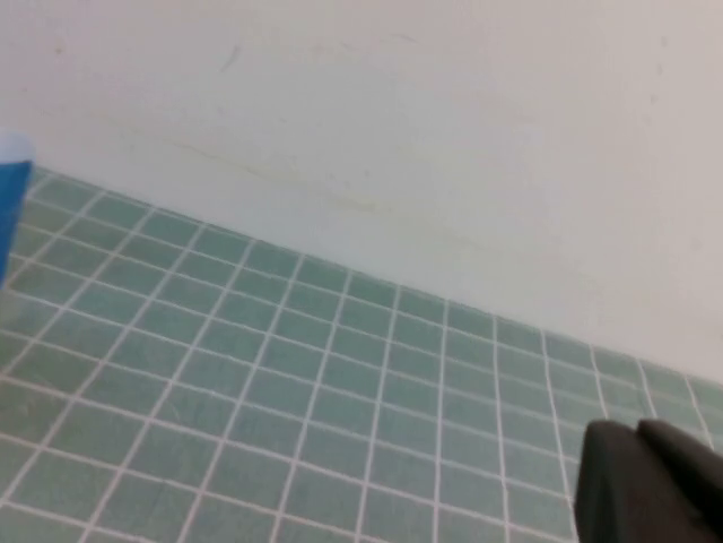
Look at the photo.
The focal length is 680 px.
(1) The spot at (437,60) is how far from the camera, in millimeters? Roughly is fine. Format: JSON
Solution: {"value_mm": 542}
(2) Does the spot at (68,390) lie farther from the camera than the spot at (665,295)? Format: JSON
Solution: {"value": false}
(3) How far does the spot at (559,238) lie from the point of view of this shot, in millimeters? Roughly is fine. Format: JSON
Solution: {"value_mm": 608}
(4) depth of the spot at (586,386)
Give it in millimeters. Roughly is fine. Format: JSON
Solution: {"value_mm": 606}
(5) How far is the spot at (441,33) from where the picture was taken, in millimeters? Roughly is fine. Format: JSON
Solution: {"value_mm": 531}
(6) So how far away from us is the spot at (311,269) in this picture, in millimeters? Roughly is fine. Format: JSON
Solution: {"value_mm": 632}
